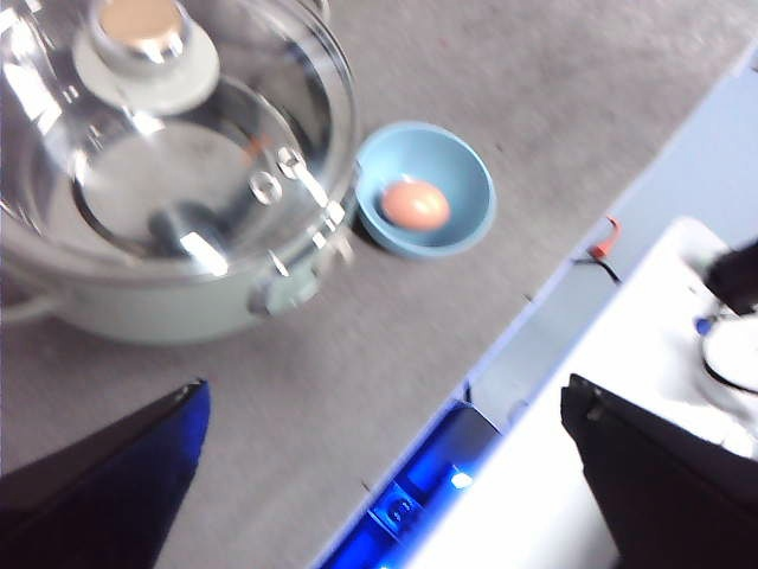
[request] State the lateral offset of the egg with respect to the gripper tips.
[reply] right by 0.023 metres
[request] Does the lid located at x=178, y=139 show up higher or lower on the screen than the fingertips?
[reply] higher
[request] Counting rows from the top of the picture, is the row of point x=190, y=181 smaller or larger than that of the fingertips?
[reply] smaller
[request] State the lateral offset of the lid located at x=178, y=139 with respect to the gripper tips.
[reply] left by 0.159 metres
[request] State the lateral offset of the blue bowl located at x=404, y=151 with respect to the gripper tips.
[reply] right by 0.014 metres
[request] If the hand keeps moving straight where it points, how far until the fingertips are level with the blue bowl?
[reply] roughly 0.356 metres
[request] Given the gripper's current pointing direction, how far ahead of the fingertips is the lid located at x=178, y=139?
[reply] roughly 0.307 metres
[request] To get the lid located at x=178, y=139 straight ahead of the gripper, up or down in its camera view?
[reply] up
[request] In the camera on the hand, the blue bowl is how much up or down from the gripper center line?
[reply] up by 0.018 metres
